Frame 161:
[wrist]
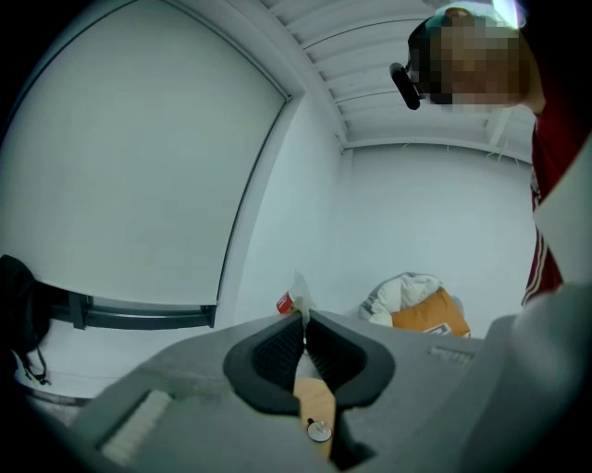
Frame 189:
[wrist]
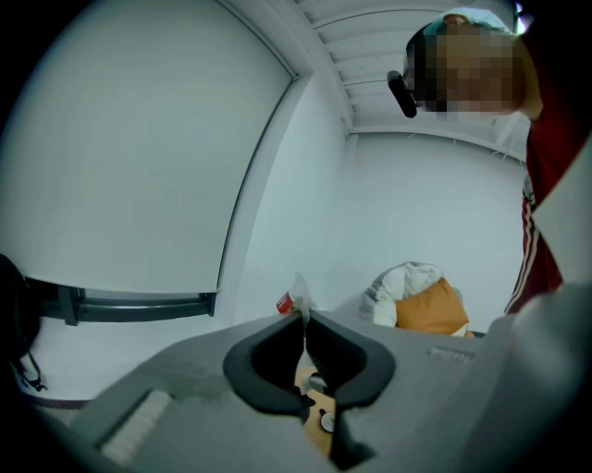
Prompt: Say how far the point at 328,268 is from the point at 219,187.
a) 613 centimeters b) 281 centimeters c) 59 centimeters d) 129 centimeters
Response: d

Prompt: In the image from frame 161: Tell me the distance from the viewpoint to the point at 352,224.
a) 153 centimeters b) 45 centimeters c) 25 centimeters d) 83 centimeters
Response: a

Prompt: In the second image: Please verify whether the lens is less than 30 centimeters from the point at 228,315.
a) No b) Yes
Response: a

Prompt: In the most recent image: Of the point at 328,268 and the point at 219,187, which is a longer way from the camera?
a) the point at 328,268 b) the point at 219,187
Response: a

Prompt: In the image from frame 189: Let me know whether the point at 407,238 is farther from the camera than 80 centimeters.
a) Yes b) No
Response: a

